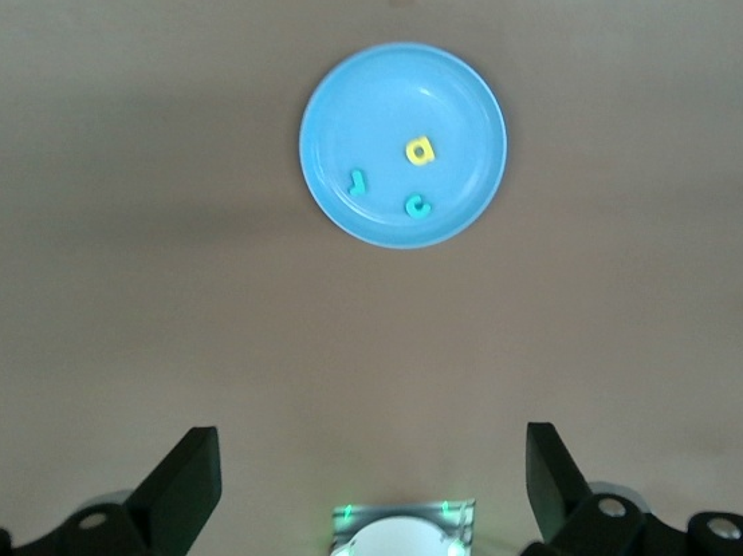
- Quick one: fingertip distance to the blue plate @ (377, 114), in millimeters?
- 385 mm
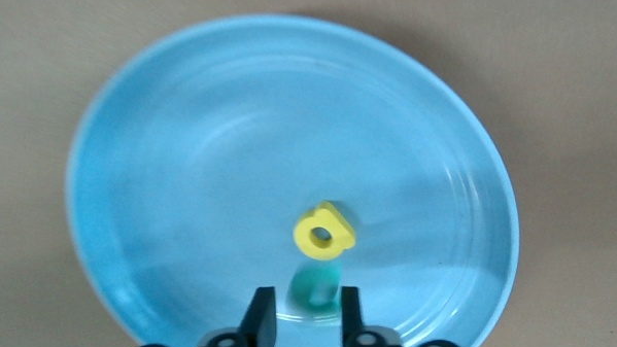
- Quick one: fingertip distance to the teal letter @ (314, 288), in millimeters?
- 40 mm
